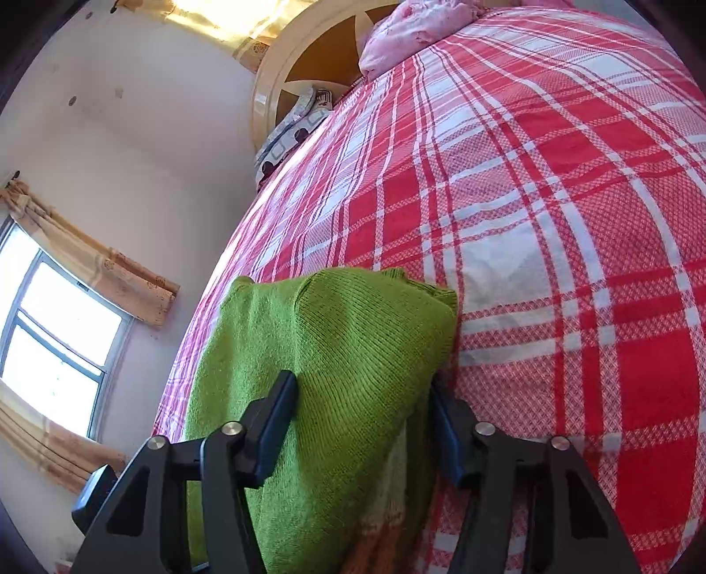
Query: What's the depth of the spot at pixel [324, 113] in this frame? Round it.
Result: 104 cm
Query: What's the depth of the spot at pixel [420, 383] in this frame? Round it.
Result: 9 cm
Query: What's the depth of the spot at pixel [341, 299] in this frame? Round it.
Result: 12 cm
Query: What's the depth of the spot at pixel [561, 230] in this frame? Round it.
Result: 9 cm
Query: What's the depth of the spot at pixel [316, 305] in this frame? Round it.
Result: 13 cm
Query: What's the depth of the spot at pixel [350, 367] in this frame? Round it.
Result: 10 cm
